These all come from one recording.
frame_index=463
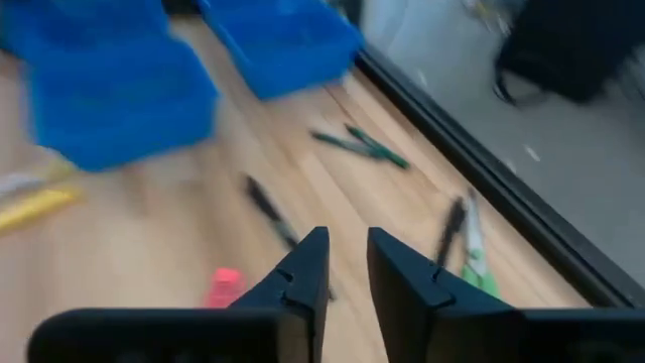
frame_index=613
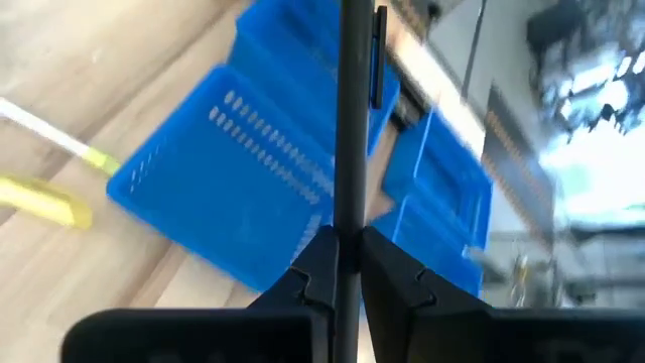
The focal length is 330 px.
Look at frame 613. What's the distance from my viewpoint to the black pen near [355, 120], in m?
0.096 m
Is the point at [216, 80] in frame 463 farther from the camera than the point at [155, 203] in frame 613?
Yes
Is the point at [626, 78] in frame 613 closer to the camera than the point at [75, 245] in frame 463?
No
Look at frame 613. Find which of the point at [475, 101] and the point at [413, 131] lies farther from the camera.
The point at [475, 101]
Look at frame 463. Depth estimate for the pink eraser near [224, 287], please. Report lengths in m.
0.255 m
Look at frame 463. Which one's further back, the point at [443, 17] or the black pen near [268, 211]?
The point at [443, 17]
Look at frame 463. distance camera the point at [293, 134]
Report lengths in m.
0.371 m
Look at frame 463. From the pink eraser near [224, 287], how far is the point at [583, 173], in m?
1.900 m
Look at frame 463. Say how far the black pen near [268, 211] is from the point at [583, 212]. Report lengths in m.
1.664 m
